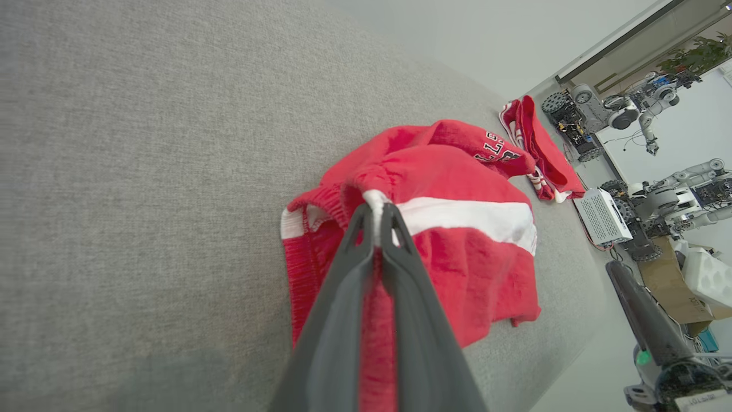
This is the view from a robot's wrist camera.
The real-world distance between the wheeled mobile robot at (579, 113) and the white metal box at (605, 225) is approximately 1.224 m.
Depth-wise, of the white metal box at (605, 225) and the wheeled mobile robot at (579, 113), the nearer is the white metal box.
